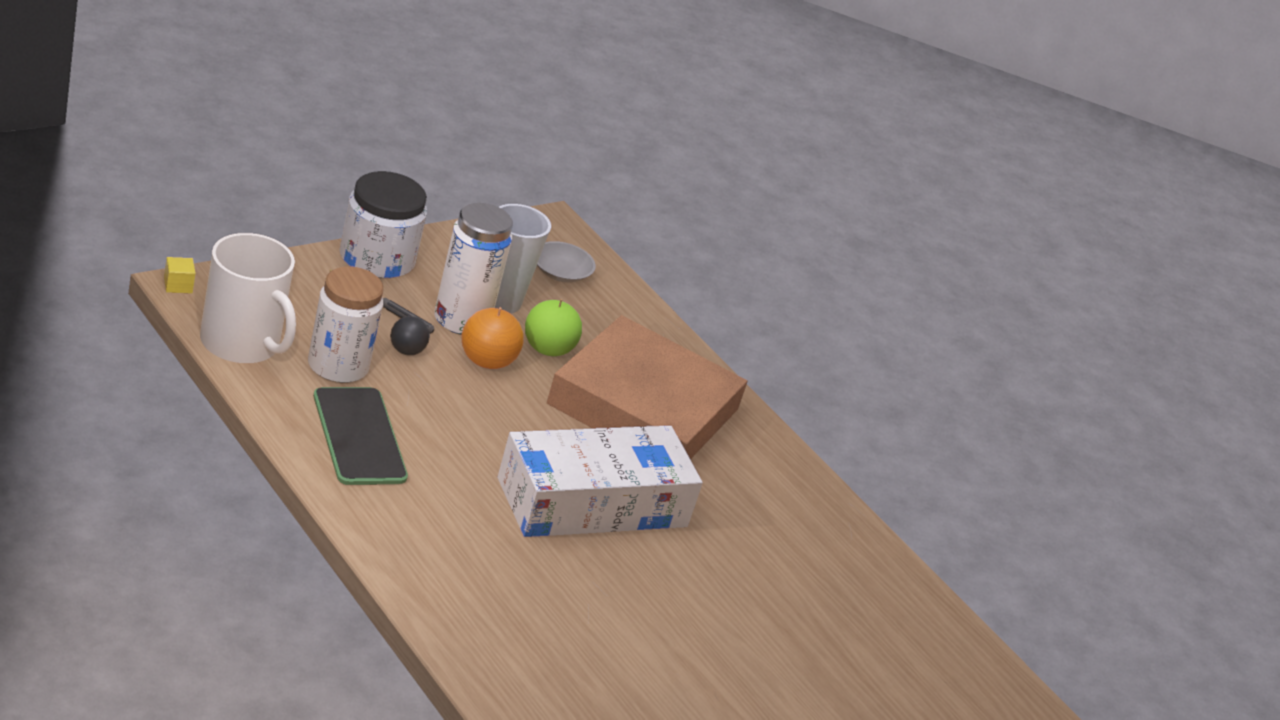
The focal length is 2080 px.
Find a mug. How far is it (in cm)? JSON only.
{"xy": [248, 299], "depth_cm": 212.9}
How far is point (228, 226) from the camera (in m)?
3.60
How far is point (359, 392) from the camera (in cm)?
217.2
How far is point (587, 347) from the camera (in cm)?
227.7
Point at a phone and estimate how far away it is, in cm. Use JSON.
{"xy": [359, 436], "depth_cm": 211.5}
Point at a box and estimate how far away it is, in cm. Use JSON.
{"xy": [598, 480], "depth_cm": 206.6}
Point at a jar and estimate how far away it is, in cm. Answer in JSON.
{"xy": [346, 324], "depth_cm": 213.9}
